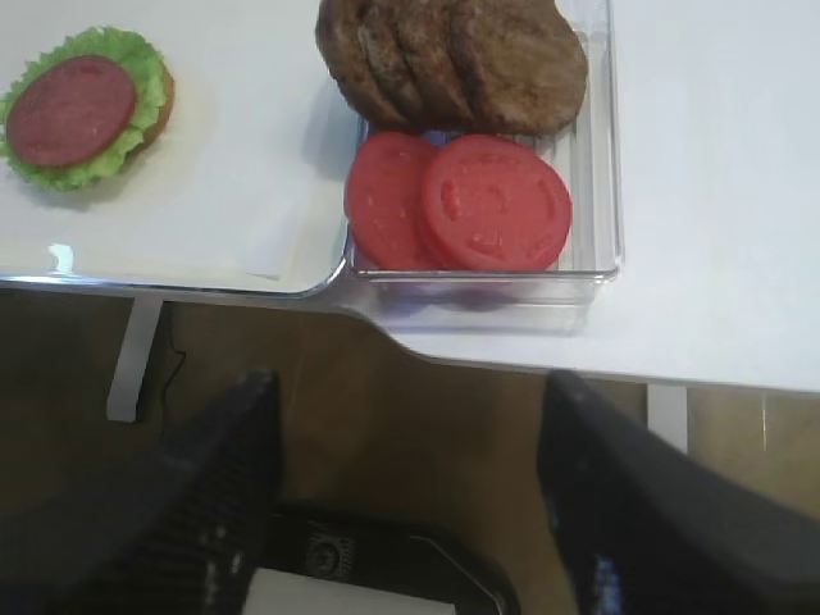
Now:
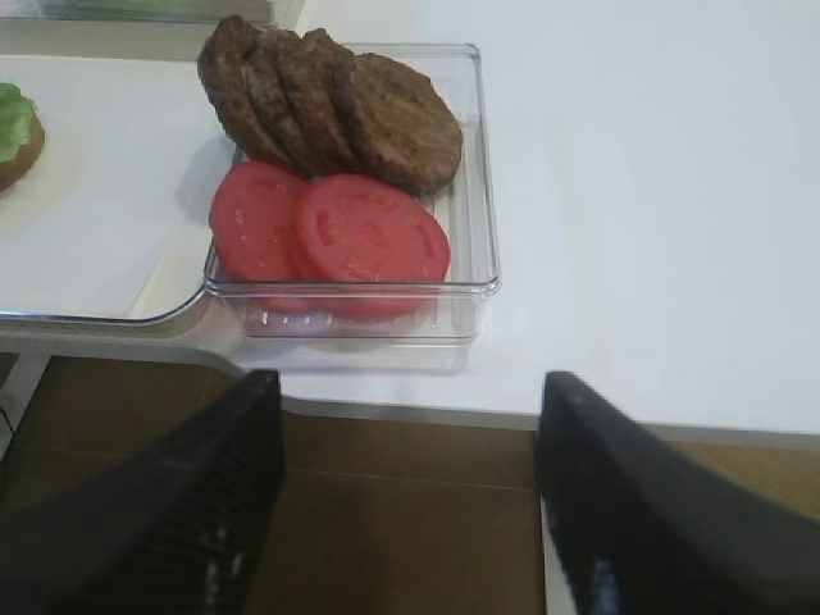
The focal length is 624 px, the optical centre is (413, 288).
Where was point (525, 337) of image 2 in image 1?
[645, 296]
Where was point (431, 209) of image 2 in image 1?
[551, 154]
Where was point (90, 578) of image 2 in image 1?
on the gripper
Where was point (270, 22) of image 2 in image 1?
out of view
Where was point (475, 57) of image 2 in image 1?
out of view
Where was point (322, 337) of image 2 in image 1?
[450, 297]
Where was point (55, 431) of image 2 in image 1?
hidden
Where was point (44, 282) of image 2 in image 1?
[205, 244]
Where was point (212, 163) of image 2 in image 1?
[332, 106]
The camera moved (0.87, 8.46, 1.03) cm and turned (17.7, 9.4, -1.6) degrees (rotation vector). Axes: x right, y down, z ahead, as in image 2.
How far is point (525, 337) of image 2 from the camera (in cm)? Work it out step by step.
Match in image 1: (645, 296)
Lens distortion: small
With the camera's turn undone = (645, 296) rotated by (-17.7, -9.4, 1.6) degrees = (540, 497)
Parallax in y = 497 - 337 = 160 px
Pixels from centre = 497 - 288 = 209 px
Depth = (focal length · move down - pixels from centre · move ahead) / parallax = (624 · 8.46 - 209 · 1.03) / 160 = (5279.04 - 215.27) / 160 = 5063.77 / 160 = 31.6 cm
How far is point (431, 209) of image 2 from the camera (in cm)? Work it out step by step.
Match in image 1: (551, 154)
Lens distortion: small
With the camera's turn undone = (551, 154) rotated by (-17.7, -9.4, 1.6) degrees = (445, 352)
Parallax in y = 352 - 209 = 143 px
Pixels from centre = 352 - 288 = 64 px
Depth = (focal length · move down - pixels from centre · move ahead) / parallax = (624 · 8.46 - 64 · 1.03) / 143 = (5279.04 - 65.92) / 143 = 5213.12 / 143 = 36.5 cm
